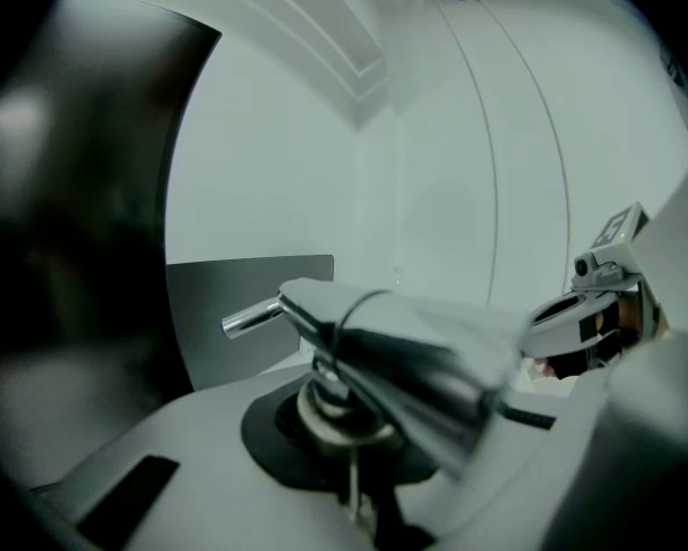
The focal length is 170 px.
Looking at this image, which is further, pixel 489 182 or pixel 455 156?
pixel 455 156

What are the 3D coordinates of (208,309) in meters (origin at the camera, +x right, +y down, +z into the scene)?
(-0.206, 0.051, 0.221)

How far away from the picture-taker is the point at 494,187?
1.533 feet

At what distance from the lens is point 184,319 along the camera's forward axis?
0.628 ft

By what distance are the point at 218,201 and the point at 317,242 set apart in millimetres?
289

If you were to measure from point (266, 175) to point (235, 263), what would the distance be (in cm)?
21.4

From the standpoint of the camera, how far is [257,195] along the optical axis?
0.324m

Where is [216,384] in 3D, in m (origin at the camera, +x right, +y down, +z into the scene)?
(-0.226, 0.192, 0.235)

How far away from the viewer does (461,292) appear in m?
0.579

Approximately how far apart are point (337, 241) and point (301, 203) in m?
0.194

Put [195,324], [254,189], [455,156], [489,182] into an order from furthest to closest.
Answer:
1. [455,156]
2. [489,182]
3. [254,189]
4. [195,324]

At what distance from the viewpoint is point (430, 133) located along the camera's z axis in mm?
551

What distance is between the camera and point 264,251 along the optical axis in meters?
0.357

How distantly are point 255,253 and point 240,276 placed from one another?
8.8cm

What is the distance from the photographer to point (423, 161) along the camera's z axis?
0.591m

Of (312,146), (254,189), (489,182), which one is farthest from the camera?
(489,182)

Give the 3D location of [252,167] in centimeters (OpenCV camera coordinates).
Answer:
(-18.7, -22.3, 30.2)

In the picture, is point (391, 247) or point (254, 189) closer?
point (254, 189)

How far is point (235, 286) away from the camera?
0.853 ft

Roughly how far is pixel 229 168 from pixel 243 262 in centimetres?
18.4

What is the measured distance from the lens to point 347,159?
0.582 m

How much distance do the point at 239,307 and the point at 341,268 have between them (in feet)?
1.340

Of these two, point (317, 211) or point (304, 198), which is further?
point (317, 211)
